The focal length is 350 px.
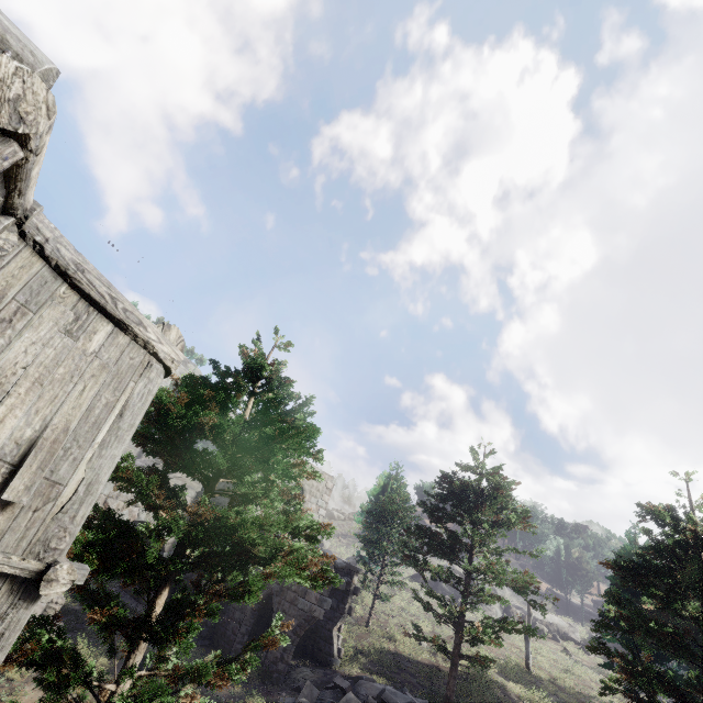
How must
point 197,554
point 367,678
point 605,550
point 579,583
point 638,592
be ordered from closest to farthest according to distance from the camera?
point 197,554, point 367,678, point 638,592, point 579,583, point 605,550

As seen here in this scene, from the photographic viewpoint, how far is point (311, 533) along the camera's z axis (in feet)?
22.8

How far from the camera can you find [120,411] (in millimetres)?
4289

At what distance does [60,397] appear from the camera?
388 centimetres

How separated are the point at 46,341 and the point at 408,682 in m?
21.6

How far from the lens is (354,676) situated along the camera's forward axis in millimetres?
15773

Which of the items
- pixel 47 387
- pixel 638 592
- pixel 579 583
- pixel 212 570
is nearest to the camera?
pixel 47 387

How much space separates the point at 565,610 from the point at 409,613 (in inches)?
1839

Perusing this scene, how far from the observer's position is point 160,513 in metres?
5.33

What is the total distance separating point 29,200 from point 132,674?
21.8 ft

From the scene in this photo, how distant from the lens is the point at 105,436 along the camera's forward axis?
4.14 metres

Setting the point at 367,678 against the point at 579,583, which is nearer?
the point at 367,678

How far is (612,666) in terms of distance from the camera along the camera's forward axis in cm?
1764

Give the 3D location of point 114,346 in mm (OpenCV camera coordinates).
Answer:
(-2952, -62, 4383)

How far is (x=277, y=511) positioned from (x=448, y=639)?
25665mm

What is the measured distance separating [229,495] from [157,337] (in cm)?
478

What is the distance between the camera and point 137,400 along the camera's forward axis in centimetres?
445

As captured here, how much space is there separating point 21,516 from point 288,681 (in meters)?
15.7

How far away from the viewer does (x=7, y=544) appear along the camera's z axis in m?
3.43

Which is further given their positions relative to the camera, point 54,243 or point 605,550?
point 605,550

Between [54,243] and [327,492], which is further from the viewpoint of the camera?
[327,492]

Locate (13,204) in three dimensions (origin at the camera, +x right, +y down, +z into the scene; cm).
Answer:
(-321, -139, 334)

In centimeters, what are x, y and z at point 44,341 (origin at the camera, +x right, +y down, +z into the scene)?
(-336, -11, 384)
